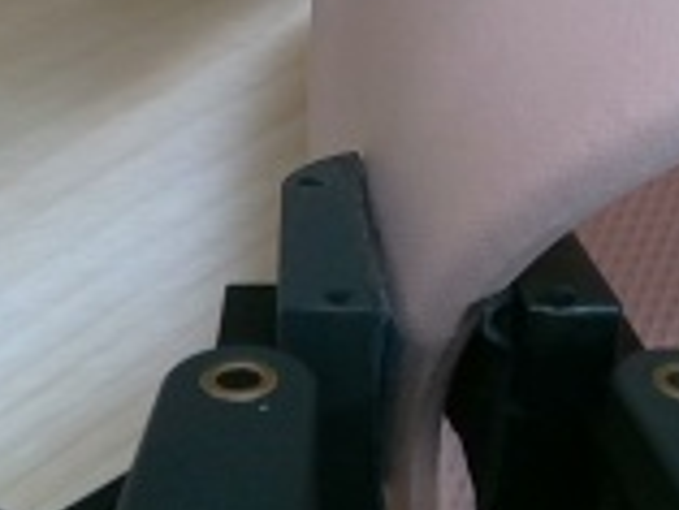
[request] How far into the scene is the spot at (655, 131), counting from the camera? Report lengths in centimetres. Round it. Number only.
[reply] 8
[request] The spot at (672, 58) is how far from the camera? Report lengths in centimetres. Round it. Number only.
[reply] 8
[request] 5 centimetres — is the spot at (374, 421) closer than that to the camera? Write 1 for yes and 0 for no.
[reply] 0
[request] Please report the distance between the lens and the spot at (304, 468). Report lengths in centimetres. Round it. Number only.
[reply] 7
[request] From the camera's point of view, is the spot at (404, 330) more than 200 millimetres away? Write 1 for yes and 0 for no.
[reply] 0
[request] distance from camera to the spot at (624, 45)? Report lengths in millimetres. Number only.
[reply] 79
